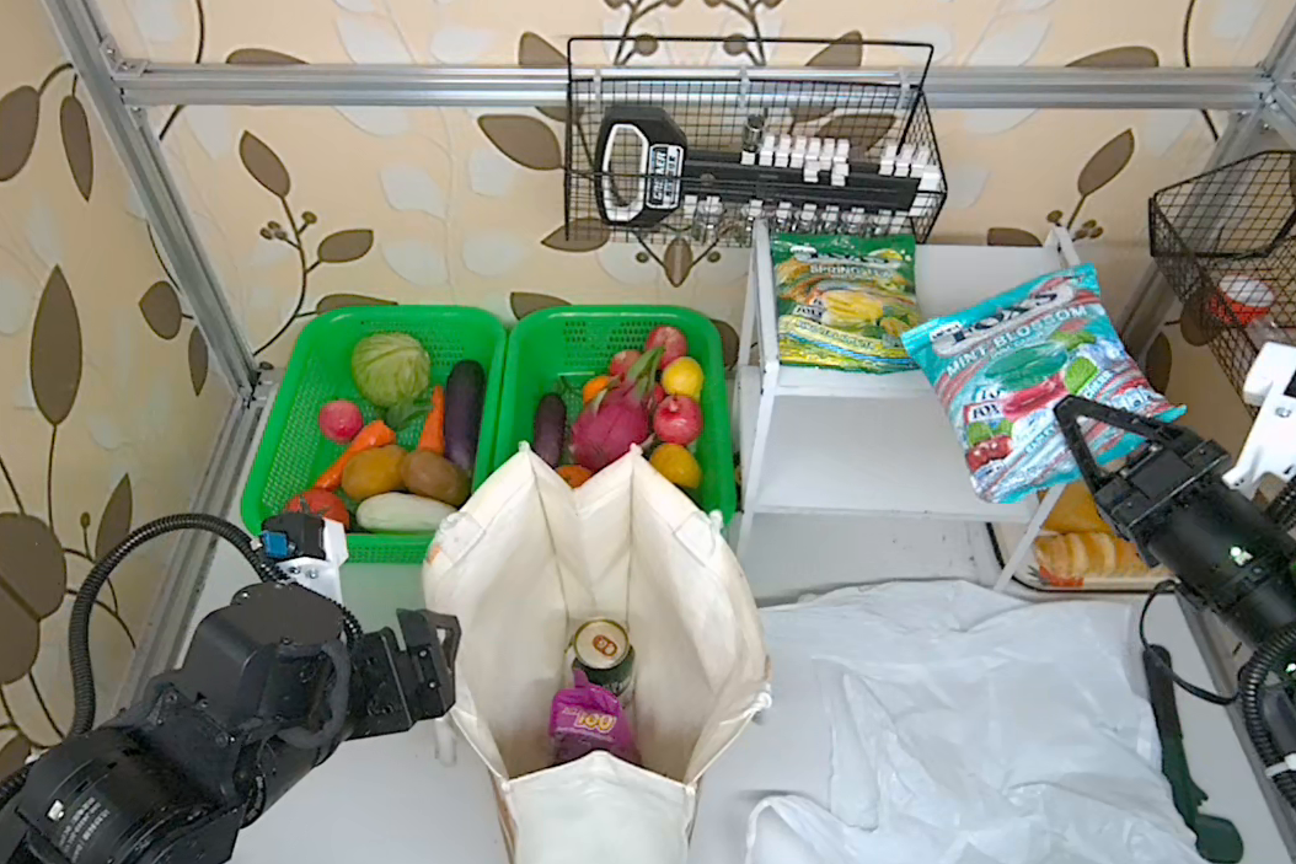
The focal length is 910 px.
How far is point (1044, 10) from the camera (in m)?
0.886
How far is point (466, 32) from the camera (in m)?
0.908
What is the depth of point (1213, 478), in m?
0.504
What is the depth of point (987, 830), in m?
0.843
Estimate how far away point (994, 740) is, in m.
0.901
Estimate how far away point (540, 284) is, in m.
1.131
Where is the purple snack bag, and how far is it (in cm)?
(583, 718), 78.3 cm
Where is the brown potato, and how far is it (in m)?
(429, 476), 1.035 m
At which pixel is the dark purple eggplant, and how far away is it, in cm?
(465, 385), 116.3 cm
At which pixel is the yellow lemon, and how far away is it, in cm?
(681, 376), 111.4 cm
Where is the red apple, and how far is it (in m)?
(678, 418), 1.084 m
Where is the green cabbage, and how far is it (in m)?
(392, 368), 1.130 m
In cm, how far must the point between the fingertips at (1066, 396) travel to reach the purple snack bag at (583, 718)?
45.9
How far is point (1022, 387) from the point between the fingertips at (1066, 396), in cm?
2.7
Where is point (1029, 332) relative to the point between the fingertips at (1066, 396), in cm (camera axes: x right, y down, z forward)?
-0.8, -4.6, 3.4
